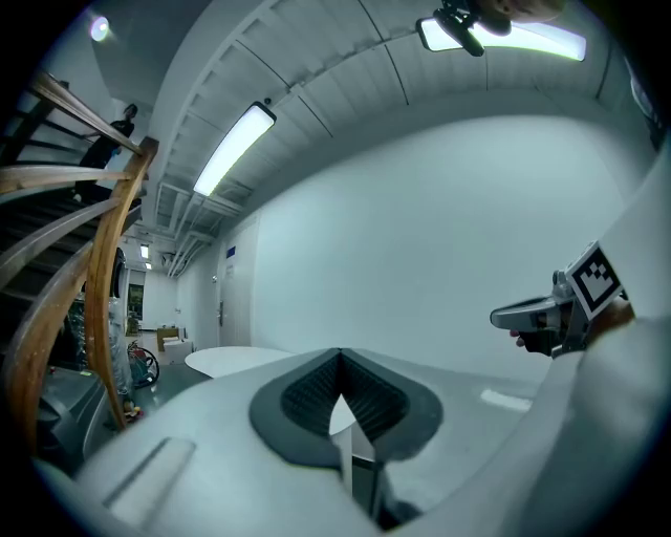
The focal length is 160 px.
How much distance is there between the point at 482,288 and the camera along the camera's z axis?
1.752 feet

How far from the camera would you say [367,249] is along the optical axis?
841 mm

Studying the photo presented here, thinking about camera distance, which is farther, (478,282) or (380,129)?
(380,129)

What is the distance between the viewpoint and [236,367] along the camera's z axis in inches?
27.16

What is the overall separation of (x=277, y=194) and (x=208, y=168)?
2.165 feet

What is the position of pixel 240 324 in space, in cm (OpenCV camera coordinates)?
(-97.8, 55.0, 140.4)

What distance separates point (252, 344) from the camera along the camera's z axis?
1250 millimetres

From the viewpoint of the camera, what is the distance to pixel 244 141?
2.698ft

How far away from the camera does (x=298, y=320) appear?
101.3 cm

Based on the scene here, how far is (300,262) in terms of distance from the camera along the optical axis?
1.08 m

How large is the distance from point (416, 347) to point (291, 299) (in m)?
0.82

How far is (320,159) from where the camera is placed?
1157 millimetres

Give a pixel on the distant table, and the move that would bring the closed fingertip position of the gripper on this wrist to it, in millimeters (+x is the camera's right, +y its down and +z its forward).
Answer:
(236, 359), offset (-636, 499, 697)

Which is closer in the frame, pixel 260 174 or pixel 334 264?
pixel 334 264

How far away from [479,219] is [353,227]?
651 mm

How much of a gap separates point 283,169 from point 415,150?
4.152 feet

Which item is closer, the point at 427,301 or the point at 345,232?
the point at 427,301

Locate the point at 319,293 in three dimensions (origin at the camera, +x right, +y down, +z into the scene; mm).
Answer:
(-115, 143, 962)
